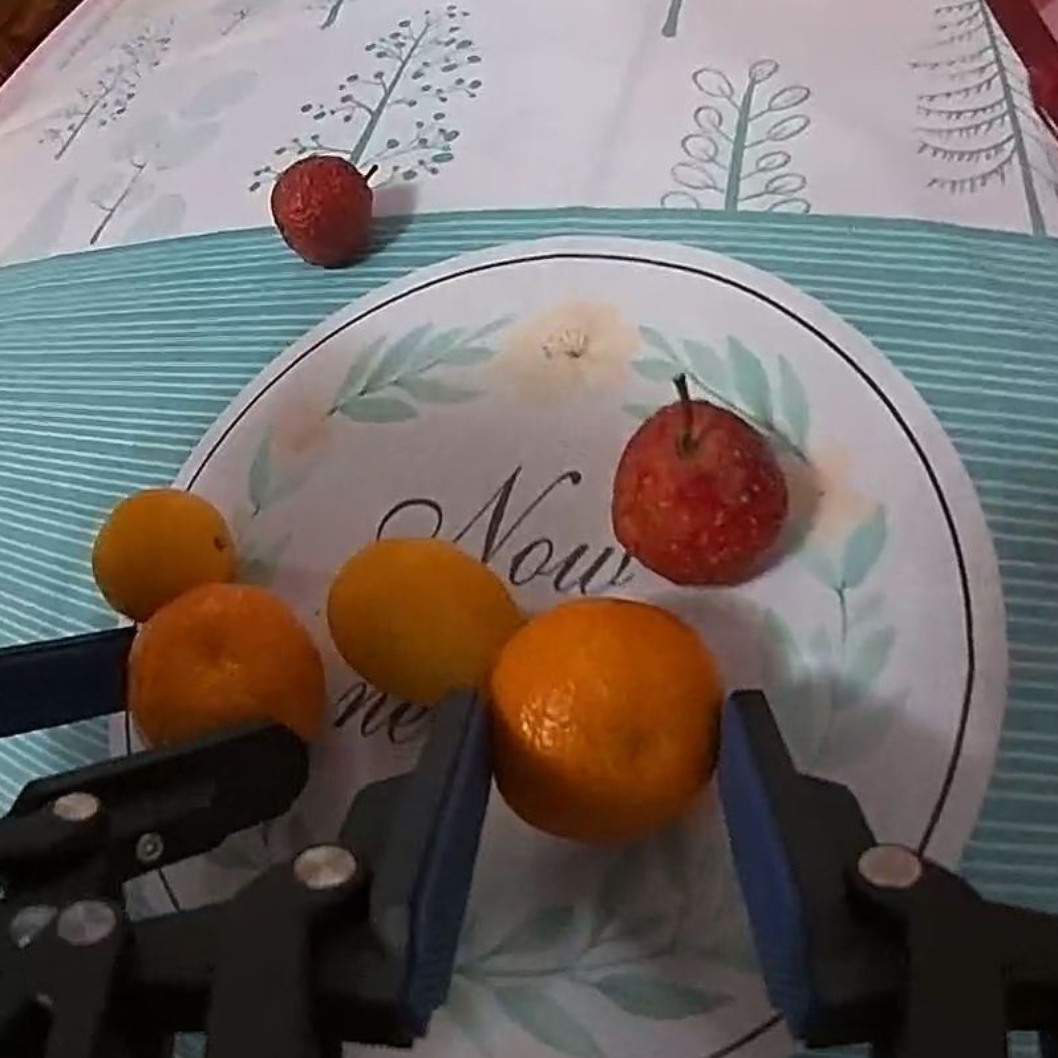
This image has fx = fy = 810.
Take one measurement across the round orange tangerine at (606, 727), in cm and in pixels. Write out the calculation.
Physical size ≈ 3.8 cm
Endpoints: (606, 598), (606, 844)
Apparent size = 844 − 598 = 246 px
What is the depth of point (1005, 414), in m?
0.155
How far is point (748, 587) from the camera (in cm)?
15.2
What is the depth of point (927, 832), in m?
0.124
